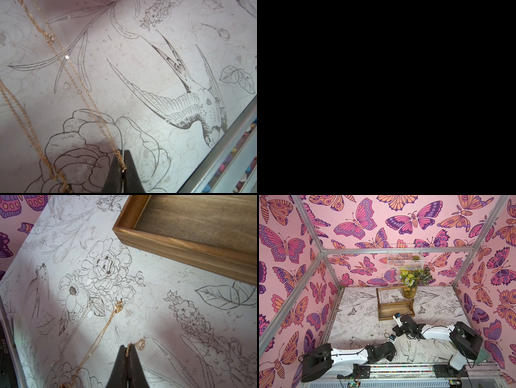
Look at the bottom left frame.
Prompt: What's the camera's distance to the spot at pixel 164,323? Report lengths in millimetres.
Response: 138 mm

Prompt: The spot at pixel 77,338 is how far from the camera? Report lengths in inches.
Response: 7.3 in

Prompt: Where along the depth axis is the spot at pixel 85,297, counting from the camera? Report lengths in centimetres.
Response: 19.9 cm

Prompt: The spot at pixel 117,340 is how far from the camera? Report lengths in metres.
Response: 0.156 m

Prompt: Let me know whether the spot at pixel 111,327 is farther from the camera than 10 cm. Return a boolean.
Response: true

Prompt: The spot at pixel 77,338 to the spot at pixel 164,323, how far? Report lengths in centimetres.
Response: 14.5 cm

